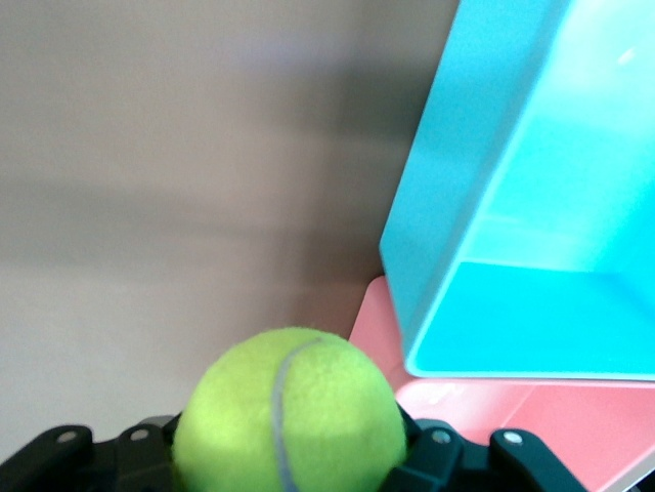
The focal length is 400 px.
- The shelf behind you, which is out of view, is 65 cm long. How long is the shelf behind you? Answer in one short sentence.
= The shelf behind you is 65 cm long.
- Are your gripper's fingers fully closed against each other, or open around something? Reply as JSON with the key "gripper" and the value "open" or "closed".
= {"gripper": "open"}
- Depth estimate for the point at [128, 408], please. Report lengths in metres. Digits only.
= 0.336
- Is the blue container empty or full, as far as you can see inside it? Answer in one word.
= Empty
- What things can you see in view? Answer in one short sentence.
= I can see a tennis ball, a blue container, a pink container, black gripper fingers and a plain pale surface.
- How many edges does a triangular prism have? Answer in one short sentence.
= A triangular prism has nine edges.
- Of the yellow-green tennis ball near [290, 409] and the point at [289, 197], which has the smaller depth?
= yellow-green tennis ball near [290, 409]
